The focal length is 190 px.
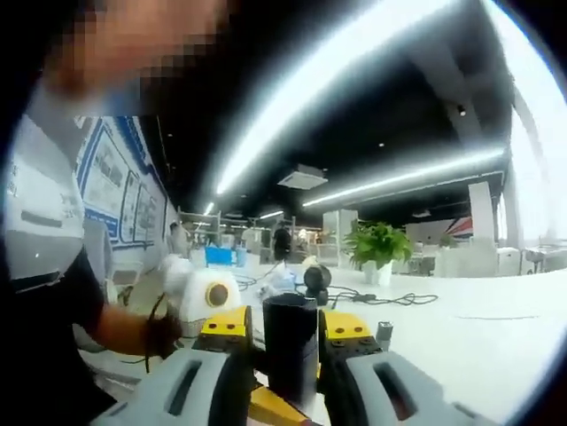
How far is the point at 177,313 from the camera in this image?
13.5cm

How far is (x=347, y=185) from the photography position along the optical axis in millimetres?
4582

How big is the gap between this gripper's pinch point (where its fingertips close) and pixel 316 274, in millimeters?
494

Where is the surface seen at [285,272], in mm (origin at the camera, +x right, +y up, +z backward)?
(-28, -248, -824)

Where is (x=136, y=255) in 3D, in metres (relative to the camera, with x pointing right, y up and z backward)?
(-2.762, -0.673, -2.427)

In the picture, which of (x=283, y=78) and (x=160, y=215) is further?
(x=160, y=215)

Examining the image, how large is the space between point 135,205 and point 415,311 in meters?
3.589

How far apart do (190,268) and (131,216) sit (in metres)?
3.175

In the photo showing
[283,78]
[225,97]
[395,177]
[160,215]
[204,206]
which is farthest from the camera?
[204,206]

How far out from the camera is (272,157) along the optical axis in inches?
141.13

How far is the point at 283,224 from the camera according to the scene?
17.338 ft

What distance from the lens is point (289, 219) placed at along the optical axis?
17.488 ft

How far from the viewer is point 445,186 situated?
12.298 ft

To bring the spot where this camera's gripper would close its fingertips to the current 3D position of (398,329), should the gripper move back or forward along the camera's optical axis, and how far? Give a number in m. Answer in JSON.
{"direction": "forward", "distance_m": 0.205}

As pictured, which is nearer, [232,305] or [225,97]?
[232,305]

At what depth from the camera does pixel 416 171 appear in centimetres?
326.0

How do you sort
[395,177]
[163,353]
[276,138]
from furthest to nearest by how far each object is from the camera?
[395,177] → [276,138] → [163,353]

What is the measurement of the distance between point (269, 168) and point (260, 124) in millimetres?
1686

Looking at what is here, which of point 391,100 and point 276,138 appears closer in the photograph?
point 391,100

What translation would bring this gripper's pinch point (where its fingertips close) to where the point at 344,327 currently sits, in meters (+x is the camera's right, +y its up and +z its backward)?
(0.015, 0.000, 0.048)

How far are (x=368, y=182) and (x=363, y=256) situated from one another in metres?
3.832

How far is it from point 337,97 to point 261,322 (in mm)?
2471

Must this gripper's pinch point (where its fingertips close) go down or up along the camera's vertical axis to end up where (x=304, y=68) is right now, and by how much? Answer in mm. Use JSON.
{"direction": "up", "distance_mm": 1500}

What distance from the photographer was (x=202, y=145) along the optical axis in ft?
9.910

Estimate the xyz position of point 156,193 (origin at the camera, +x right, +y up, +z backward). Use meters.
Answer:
(-3.192, 0.552, -3.536)

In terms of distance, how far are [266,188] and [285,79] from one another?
3.575 m

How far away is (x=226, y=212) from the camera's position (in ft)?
17.630
